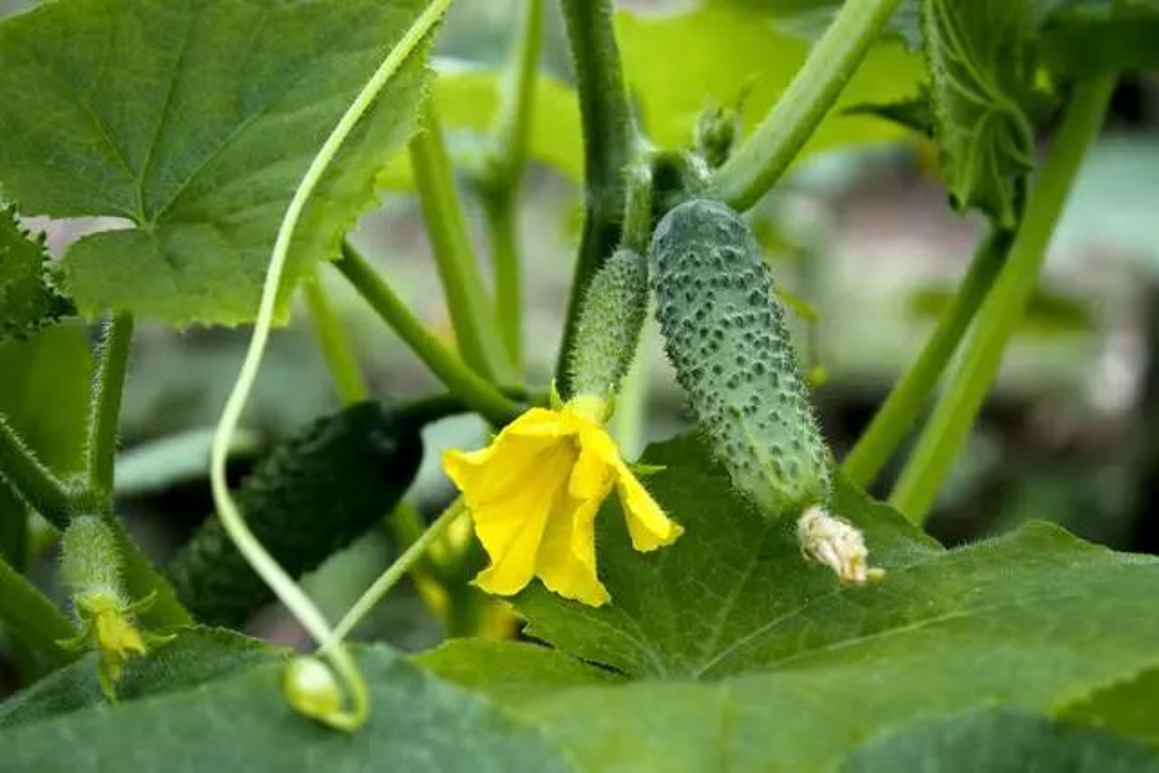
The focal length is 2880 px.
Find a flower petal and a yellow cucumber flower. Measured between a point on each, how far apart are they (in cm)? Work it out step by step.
Flower petal: at (520, 515), depth ≈ 61.3 cm
Yellow cucumber flower: at (553, 500), depth ≈ 61.5 cm
Offset in the image plane ≈ 0.8 cm
Depth offset = 61.5 - 61.3 = 0.2 cm
Distance = sqrt(offset in the image plane^2 + depth offset^2) = sqrt(0.8^2 + 0.2^2) = 0.8 cm
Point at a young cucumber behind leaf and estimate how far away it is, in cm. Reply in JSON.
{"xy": [737, 355], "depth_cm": 61.3}
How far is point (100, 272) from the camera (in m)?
0.60
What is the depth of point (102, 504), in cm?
62.4
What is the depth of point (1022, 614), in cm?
57.1
